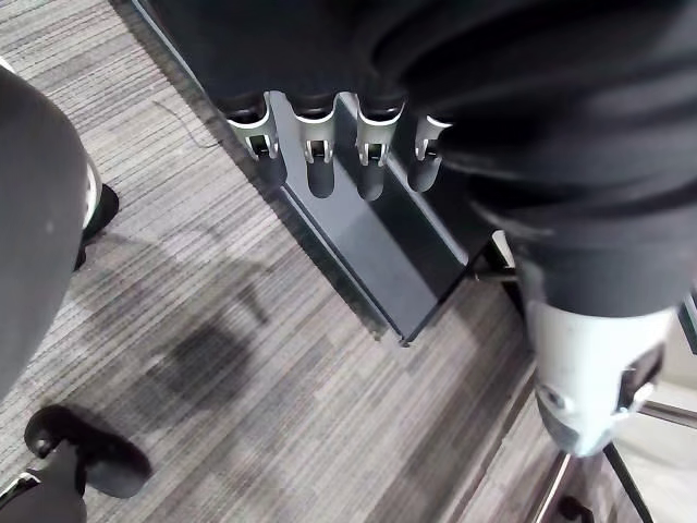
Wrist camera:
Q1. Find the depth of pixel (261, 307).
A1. I'd say 58.9 cm.

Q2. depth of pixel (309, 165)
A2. Somewhere near 14.8 cm.

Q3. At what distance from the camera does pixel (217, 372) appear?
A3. Pixel (217, 372) sits about 55.4 cm away.

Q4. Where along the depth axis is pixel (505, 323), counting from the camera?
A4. Roughly 86.9 cm.

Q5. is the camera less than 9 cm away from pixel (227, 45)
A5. yes

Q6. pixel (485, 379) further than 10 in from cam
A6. yes

